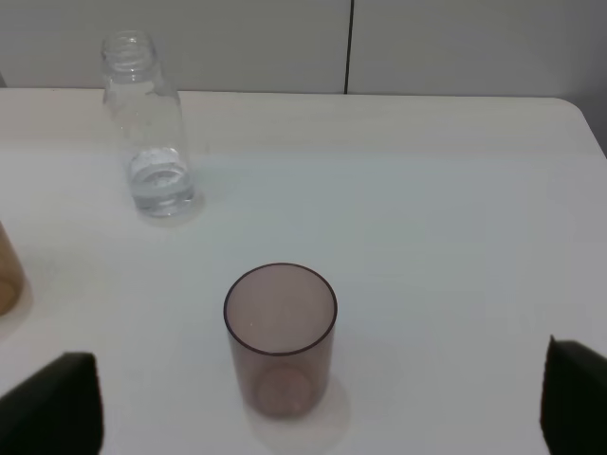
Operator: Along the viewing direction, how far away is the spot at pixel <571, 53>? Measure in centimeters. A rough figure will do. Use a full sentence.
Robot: The depth of the spot at pixel <571, 53> is 63 centimeters.
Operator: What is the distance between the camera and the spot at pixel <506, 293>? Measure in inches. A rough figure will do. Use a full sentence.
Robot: The distance from the camera to the spot at pixel <506, 293> is 18 inches.
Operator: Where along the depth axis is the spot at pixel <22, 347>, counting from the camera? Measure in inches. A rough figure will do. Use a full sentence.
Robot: The spot at pixel <22, 347> appears at a camera distance of 17 inches.
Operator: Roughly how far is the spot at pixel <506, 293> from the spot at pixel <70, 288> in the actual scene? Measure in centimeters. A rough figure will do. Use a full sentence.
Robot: distance from the spot at pixel <506, 293> to the spot at pixel <70, 288> is roughly 35 centimeters
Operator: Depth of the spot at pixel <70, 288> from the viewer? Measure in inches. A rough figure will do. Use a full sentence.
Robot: Along the camera's viewing axis, the spot at pixel <70, 288> is 18 inches out.
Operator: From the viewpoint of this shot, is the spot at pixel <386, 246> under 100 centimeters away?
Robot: Yes
